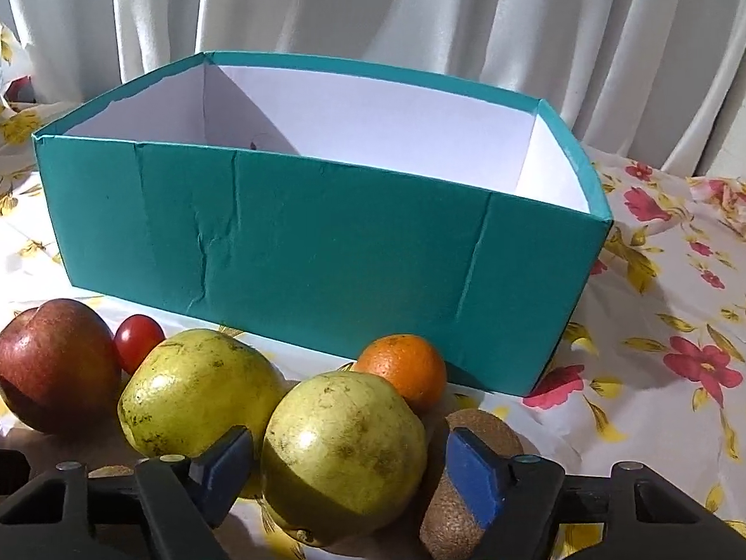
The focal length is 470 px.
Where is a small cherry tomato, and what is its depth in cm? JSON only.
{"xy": [139, 340], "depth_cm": 19.1}
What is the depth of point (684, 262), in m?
0.38
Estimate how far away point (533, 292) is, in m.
0.19
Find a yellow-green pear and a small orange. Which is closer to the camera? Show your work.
Yellow-green pear: at (345, 455), depth ≈ 14.5 cm
Small orange: at (402, 369), depth ≈ 19.9 cm
Compare the depths: 14.5 < 19.9
Closer to the camera: yellow-green pear
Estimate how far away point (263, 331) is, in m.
0.24
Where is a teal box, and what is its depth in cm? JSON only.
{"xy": [329, 252], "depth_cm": 20.1}
